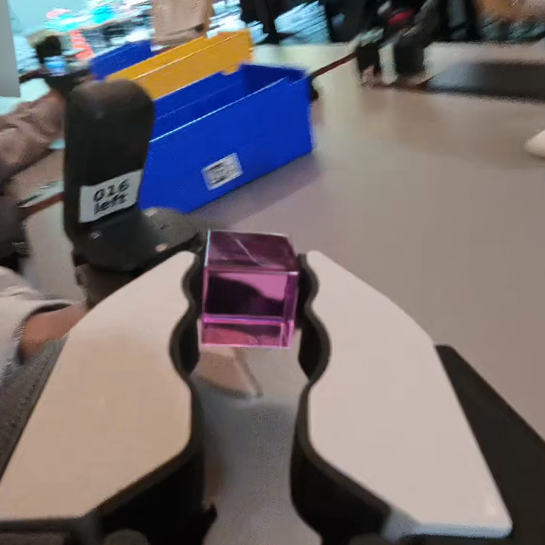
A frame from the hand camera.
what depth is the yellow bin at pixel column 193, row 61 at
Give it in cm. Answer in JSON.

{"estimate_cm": 97.2}

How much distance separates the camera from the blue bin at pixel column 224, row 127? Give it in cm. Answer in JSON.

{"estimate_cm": 57.2}

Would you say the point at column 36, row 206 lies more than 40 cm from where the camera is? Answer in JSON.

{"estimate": true}

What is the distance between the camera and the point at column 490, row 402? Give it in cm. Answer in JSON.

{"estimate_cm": 8.4}

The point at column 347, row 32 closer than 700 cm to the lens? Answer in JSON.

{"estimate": true}

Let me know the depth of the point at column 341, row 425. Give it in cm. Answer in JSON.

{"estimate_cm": 7.8}

